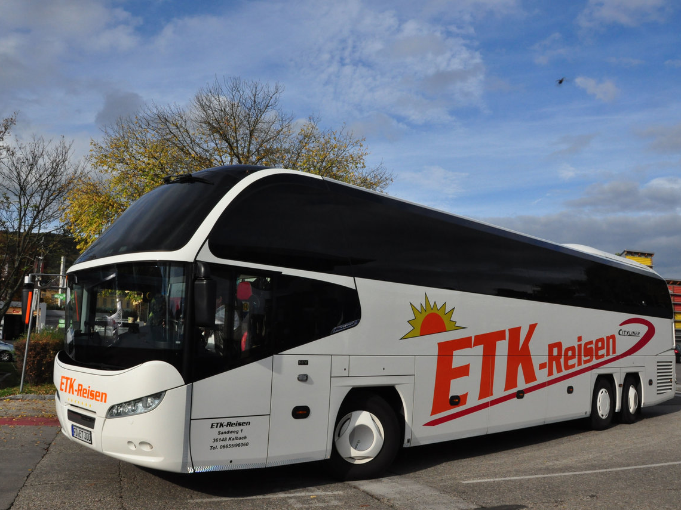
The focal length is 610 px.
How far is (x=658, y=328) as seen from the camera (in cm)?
1408

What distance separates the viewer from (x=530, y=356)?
9.87 metres

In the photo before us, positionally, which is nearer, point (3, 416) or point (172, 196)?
point (172, 196)

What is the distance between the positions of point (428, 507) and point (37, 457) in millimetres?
5208

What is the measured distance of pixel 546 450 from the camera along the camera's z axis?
389 inches

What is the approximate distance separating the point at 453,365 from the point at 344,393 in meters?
2.09

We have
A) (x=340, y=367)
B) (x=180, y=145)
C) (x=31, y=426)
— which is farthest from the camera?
(x=180, y=145)

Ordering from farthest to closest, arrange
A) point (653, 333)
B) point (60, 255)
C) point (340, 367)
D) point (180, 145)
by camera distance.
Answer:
point (60, 255) → point (180, 145) → point (653, 333) → point (340, 367)

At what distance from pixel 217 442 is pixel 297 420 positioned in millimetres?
941

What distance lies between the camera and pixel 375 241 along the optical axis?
7.62 meters

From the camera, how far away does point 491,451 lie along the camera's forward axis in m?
9.66

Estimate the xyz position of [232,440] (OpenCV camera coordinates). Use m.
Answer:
(-1.07, 1.83, 6.01)

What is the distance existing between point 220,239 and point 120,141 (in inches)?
642

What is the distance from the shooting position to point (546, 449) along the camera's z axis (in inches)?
391

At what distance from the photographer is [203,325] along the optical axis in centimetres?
579

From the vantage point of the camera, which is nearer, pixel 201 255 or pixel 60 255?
pixel 201 255

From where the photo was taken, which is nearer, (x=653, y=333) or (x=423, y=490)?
(x=423, y=490)

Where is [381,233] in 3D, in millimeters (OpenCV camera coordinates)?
(520, -273, 7748)

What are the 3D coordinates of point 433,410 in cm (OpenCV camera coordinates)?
(124, 205, 807)

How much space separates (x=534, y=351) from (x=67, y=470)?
23.0ft

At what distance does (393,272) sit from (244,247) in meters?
2.26

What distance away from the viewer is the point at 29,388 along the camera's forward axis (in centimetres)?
1401

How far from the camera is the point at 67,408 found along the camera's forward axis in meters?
6.53
